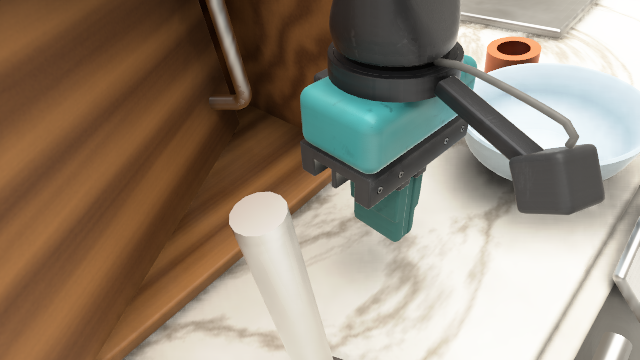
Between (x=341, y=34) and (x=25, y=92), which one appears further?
(x=25, y=92)

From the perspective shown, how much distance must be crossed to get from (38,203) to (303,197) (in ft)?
0.62

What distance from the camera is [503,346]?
0.829 feet

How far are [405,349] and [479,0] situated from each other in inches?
19.96

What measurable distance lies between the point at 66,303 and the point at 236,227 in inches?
6.99

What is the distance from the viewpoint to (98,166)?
268 mm

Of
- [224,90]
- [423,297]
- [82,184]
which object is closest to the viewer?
[82,184]

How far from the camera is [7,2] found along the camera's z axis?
0.679ft

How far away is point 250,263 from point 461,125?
168 mm

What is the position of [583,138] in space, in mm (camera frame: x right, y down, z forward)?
(222, -35, 356)

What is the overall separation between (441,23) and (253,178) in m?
0.23

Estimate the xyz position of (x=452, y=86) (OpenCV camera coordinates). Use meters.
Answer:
(0.060, -0.043, 0.192)

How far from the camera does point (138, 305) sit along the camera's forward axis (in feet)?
0.98

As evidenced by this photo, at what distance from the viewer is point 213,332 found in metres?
0.29

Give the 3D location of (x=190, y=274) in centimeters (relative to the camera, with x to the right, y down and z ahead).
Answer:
(-9.6, 7.0, 31.2)

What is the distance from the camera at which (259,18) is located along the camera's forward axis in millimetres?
366

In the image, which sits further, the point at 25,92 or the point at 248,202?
the point at 25,92

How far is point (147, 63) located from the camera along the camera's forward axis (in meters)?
0.31

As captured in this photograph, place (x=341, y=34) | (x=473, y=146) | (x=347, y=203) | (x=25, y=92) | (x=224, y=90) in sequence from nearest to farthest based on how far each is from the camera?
(x=341, y=34)
(x=25, y=92)
(x=473, y=146)
(x=347, y=203)
(x=224, y=90)

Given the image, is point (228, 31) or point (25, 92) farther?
point (228, 31)

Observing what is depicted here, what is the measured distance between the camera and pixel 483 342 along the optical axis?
256mm

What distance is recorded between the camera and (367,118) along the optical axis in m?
0.19

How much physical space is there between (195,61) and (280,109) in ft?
0.33
